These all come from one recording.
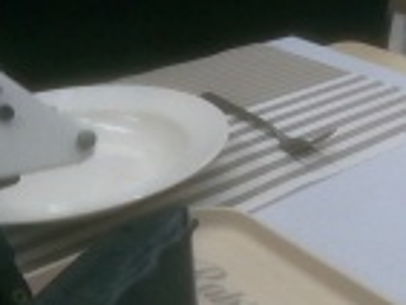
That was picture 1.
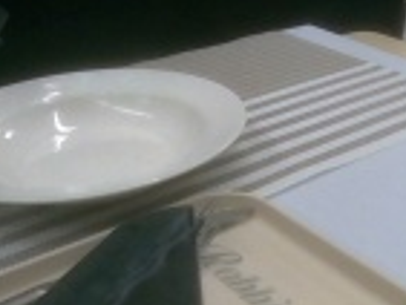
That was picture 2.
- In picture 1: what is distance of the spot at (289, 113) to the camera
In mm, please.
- 556 mm
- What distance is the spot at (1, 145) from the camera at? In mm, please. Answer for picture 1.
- 185 mm
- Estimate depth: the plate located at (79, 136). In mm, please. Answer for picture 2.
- 504 mm
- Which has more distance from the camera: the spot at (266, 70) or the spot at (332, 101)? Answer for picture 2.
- the spot at (266, 70)
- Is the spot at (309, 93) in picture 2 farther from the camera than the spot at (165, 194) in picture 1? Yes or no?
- yes
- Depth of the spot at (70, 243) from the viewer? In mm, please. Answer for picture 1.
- 405 mm
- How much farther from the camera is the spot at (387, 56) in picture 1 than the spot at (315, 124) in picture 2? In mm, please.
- 182 mm
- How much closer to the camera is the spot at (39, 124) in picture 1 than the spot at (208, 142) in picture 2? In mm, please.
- 236 mm
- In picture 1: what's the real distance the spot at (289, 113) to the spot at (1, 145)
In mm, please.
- 395 mm
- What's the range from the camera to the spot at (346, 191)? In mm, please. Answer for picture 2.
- 410 mm
